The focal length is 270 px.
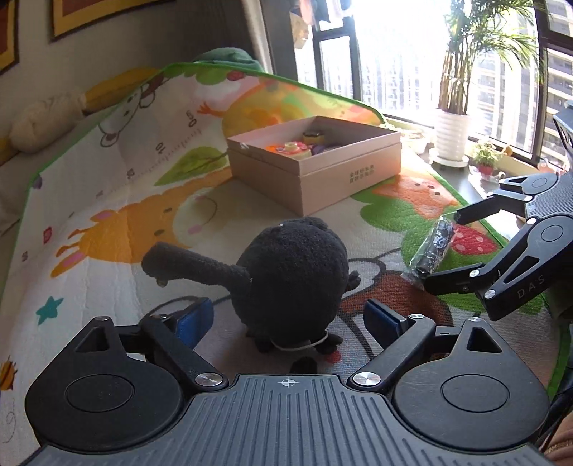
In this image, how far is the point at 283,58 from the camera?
3.509 feet

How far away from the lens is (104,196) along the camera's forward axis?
0.52 metres

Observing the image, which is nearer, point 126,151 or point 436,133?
point 126,151

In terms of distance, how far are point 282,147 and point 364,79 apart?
2737 mm

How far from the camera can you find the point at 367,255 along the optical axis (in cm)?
24.5

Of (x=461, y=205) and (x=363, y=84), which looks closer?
(x=461, y=205)

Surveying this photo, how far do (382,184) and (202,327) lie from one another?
1.055ft

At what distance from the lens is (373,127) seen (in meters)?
0.39

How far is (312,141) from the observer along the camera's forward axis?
0.46 m

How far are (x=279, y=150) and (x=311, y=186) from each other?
0.14 metres

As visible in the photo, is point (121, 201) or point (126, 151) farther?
point (126, 151)

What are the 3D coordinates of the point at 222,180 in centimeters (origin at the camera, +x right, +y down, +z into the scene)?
(-10.7, -9.4, 43.4)

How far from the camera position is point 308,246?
142 mm

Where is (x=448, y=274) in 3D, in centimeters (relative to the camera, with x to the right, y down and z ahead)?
(11.4, 2.7, 16.4)

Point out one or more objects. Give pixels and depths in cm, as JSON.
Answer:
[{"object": "potted plant", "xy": [453, 132], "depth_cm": 150.3}, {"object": "cartoon play mat", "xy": [107, 200], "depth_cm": 46.9}, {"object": "black plush toy", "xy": [290, 276], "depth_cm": 13.9}]

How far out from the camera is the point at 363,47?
225.8 centimetres

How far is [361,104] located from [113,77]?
3.437ft

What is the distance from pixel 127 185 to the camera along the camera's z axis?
546mm
